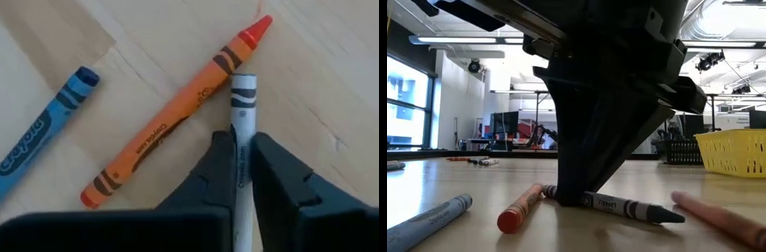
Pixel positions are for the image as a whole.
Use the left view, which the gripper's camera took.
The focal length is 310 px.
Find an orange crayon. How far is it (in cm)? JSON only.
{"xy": [177, 114], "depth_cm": 10.7}
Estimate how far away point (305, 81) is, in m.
0.109
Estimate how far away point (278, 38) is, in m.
0.109
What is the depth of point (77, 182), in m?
0.115
